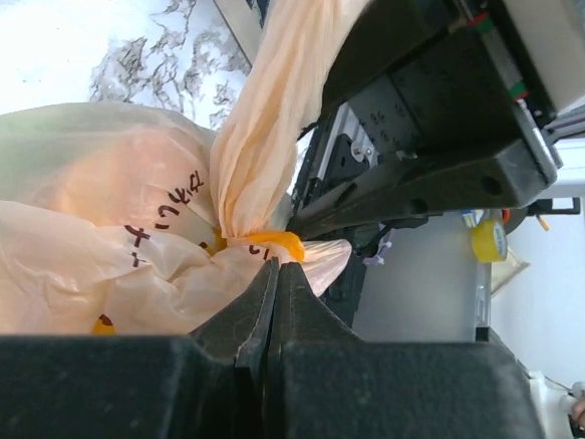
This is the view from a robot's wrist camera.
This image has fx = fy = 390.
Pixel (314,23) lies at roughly 137 mm from the camera.
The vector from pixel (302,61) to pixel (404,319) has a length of 502 mm.
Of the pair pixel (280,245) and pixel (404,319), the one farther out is pixel (404,319).
